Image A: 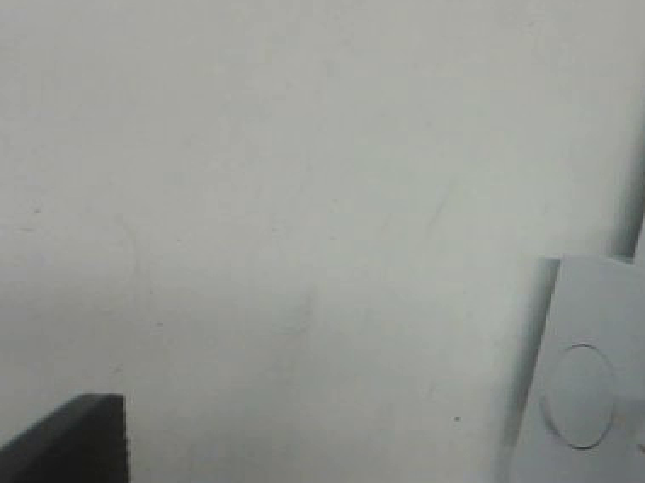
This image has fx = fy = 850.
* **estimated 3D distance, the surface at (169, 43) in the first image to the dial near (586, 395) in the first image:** 0.181 m
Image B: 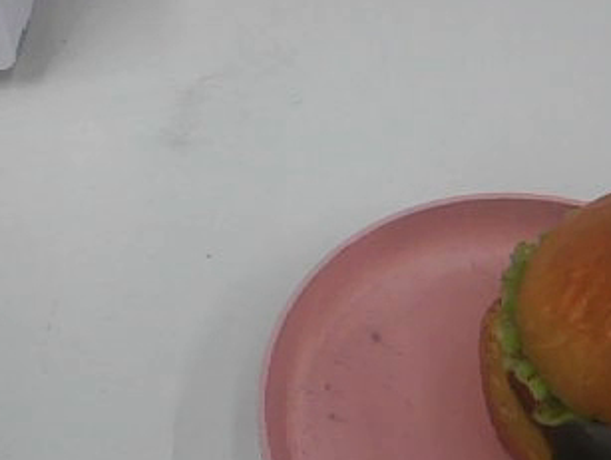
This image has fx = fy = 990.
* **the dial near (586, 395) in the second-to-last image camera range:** 0.290 m
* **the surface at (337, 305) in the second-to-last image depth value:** 0.302 m
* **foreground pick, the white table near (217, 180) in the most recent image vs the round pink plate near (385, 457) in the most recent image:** the round pink plate
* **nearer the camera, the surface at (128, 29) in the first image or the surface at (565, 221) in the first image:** the surface at (128, 29) in the first image
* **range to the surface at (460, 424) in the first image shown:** 0.330 m
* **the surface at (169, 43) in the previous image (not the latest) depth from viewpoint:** 0.265 m
